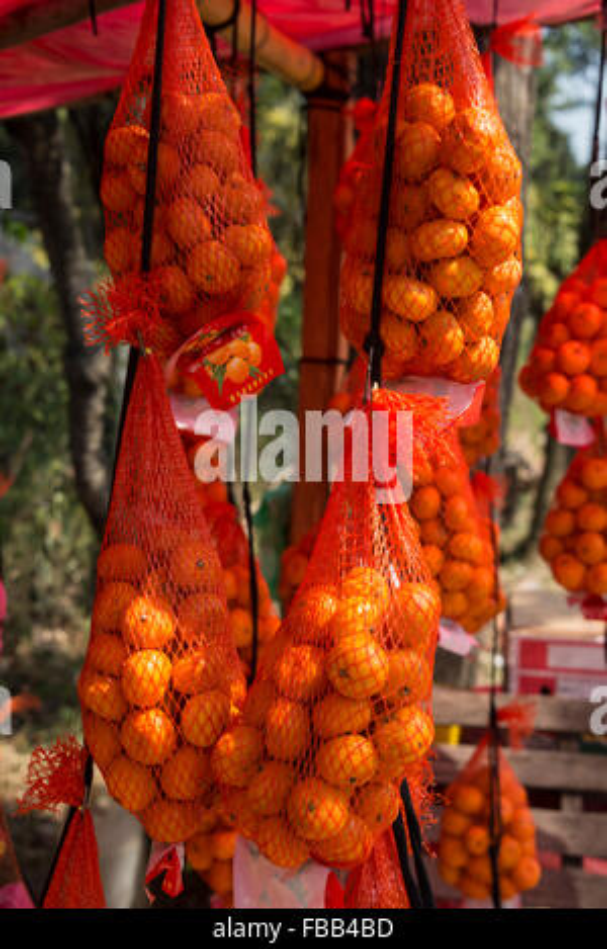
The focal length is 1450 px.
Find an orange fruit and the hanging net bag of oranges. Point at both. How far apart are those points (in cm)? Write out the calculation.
Orange fruit: at (357, 666), depth ≈ 104.5 cm
Hanging net bag of oranges: at (340, 688), depth ≈ 105.1 cm
Difference in the image plane ≈ 2.0 cm
Depth difference = 105.1 − 104.5 = 0.6 cm
Straight-line distance = √(difference in the image plane² + depth difference²) = √(2.0² + 0.6²) = 2.1 cm
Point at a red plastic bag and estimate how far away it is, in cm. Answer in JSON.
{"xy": [156, 632], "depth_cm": 110.2}
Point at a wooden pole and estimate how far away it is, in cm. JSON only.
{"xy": [320, 276], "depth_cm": 187.3}
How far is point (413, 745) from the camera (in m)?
1.067
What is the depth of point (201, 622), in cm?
113.6
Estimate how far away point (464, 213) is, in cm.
114.6
